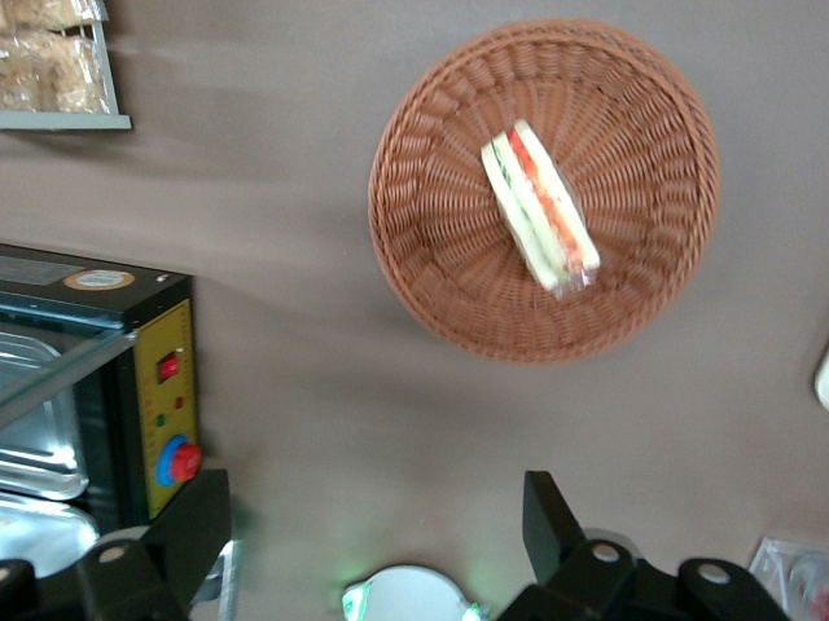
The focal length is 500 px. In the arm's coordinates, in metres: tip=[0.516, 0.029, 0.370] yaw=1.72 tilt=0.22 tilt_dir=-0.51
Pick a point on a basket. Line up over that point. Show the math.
Basket: at (441, 277)
Spot straight below the gripper: (452, 249)
Offset right in the image ≈ -0.012 m
Offset up in the image ≈ -0.030 m
Image right, in the arm's axes = (cos(yaw), sin(yaw)) = (cos(1.72), sin(1.72)) = (-0.149, 0.989)
Image up, in the arm's axes = (-sin(yaw), cos(yaw)) = (-0.989, -0.149)
Move = offset right × image right + offset up × image up = -0.012 × (-0.149, 0.989) + (-0.030) × (-0.989, -0.149) = (0.031, -0.007) m
Target = tip + move = (0.516, 0.029) + (0.031, -0.007) = (0.547, 0.022) m
Length of the move = √(0.031² + (-0.007)²) = 0.032 m
Lined up before moving (within 0.02 m)? 0.032 ≥ 0.02, so no
